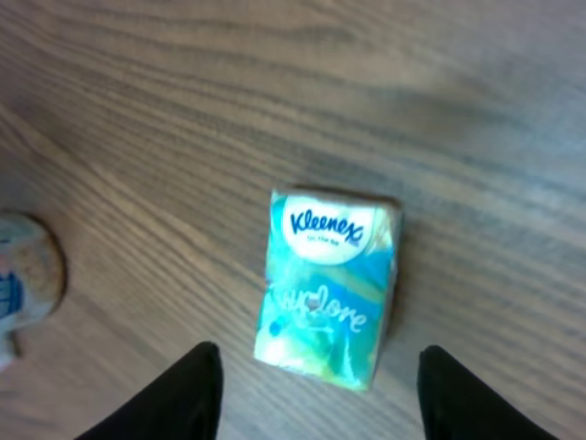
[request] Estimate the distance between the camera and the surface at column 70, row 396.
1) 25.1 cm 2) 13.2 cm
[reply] 1
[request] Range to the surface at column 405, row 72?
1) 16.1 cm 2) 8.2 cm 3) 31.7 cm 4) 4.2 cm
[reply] 1
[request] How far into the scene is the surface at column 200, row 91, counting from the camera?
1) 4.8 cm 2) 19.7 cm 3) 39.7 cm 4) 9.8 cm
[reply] 2
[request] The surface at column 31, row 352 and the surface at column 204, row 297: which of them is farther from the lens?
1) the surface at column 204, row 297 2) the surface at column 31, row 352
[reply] 2
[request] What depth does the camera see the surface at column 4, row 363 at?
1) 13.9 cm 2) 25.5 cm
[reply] 2
